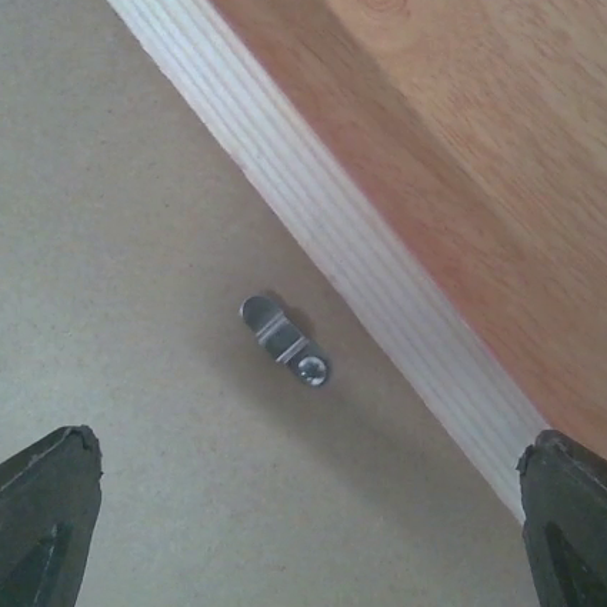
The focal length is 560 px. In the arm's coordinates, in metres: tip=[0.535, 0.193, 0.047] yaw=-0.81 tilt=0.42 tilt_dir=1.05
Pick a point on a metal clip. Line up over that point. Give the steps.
Metal clip: pixel (264, 317)
Going straight down, the gripper lands at: (329, 404)
Offset right in the image ~ -0.013 m
Offset up in the image ~ 0.019 m
Image right, in the arm's axes = (cos(yaw), sin(yaw)) = (cos(-0.81), sin(-0.81)) = (0.689, -0.724)
Image up, in the arm's axes = (-sin(yaw), cos(yaw)) = (0.724, 0.689)
Move = offset right * image right + offset up * image up = -0.013 * (0.689, -0.724) + 0.019 * (0.724, 0.689) = (0.005, 0.023) m
New position = tip + move = (0.535, 0.193) + (0.005, 0.023) = (0.540, 0.216) m
Distance to move = sqrt(0.005**2 + 0.023**2) = 0.024 m
Lined up already (within 0.02 m)? 0.024 >= 0.02, so no
